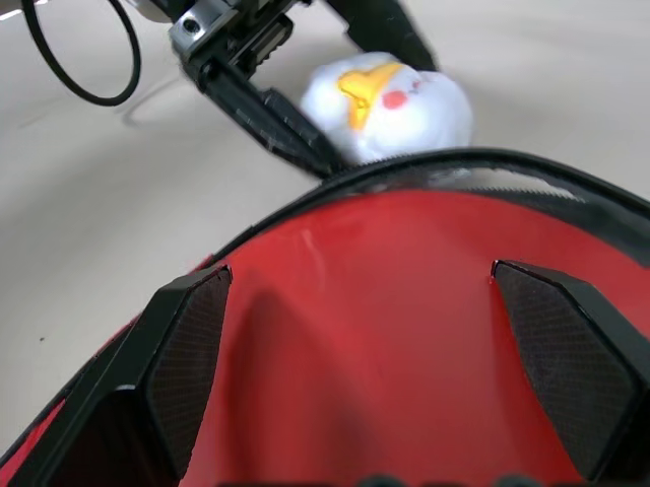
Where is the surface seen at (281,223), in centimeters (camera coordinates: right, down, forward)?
(-1.2, -0.6, 12.4)

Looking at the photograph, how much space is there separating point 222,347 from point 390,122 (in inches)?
3.65

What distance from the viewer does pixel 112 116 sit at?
0.768 feet

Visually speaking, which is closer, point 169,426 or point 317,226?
point 169,426

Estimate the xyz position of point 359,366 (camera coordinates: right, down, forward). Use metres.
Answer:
(0.009, 0.029, 0.093)

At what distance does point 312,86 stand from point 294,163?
31mm

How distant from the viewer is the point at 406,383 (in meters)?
0.090

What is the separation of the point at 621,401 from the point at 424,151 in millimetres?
90

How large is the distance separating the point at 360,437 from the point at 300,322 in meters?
0.030

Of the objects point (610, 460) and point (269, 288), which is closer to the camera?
point (610, 460)

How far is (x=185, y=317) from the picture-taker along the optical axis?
73 millimetres

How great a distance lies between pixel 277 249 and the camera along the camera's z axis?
11.8cm

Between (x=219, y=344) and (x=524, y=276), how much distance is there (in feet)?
0.241

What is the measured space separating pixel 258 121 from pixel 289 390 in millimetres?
95

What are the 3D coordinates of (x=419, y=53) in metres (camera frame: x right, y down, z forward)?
(0.041, -0.077, 0.162)

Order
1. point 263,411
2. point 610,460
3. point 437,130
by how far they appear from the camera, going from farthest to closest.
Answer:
point 437,130 → point 263,411 → point 610,460

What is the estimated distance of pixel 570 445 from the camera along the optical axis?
72 millimetres

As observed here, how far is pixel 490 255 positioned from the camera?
0.108 metres

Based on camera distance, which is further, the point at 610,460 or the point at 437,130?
the point at 437,130

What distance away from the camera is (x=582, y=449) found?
69mm

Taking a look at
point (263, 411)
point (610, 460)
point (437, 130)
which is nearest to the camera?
point (610, 460)

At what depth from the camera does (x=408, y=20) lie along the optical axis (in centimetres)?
16.0

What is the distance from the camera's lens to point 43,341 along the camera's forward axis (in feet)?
0.483
